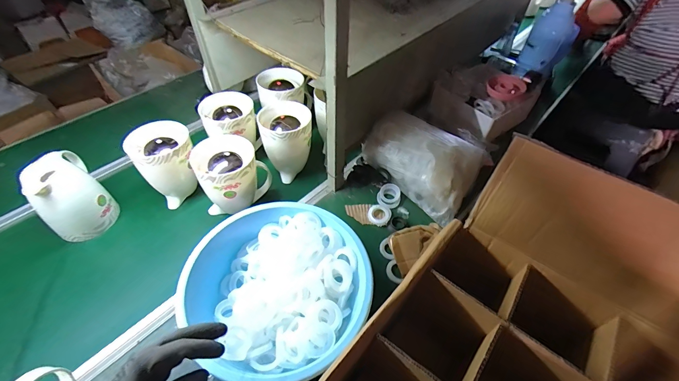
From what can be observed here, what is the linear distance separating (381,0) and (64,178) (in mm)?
1033

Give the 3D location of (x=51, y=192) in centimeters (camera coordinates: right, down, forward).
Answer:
(-65.7, 0.4, 72.4)

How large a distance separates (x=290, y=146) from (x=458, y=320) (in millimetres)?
596

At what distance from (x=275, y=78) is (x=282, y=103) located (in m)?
0.122

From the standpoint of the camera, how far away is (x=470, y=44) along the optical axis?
1.407 meters

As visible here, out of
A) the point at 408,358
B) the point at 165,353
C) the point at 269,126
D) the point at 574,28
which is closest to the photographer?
the point at 165,353

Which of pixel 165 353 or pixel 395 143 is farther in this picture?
pixel 395 143

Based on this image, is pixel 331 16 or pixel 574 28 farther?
pixel 574 28

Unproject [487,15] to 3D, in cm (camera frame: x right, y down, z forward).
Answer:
(63.5, -74.8, 135.9)

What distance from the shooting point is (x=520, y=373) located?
53.3cm

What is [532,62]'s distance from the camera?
3.896 feet

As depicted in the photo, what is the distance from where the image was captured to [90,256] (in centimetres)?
86.9

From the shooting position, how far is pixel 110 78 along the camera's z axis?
1613 mm

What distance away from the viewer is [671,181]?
1.772 metres

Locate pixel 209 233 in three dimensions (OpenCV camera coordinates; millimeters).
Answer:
(-279, 94, 684)

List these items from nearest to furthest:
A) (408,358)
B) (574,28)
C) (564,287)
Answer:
1. (408,358)
2. (564,287)
3. (574,28)

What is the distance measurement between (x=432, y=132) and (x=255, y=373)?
74.0 centimetres

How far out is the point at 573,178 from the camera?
408mm

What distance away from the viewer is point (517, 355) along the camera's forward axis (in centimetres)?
54.5

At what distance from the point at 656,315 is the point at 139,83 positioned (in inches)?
88.73

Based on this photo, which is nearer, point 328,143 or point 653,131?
point 328,143

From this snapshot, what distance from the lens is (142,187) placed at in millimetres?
942

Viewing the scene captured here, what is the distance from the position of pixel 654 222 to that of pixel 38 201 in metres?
1.107
